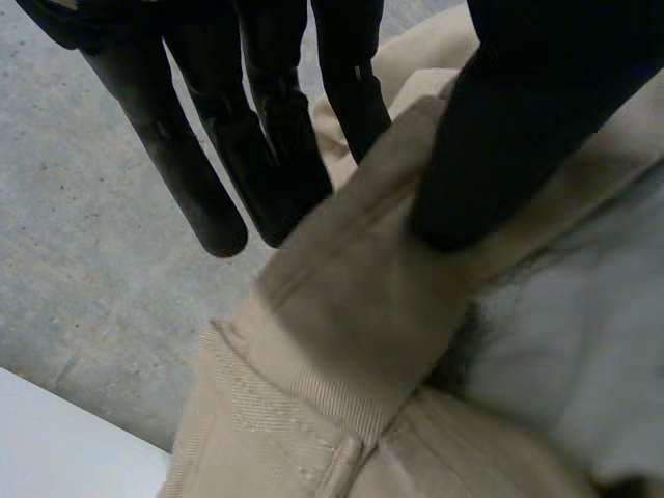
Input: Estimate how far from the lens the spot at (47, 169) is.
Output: about 15.5 inches
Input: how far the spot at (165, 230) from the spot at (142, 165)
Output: about 2.8 inches
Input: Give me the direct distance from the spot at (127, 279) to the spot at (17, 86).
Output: about 8.2 inches
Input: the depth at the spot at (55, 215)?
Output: about 15.7 inches
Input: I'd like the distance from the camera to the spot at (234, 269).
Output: about 17.7 inches
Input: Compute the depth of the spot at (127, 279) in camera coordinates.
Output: about 16.5 inches
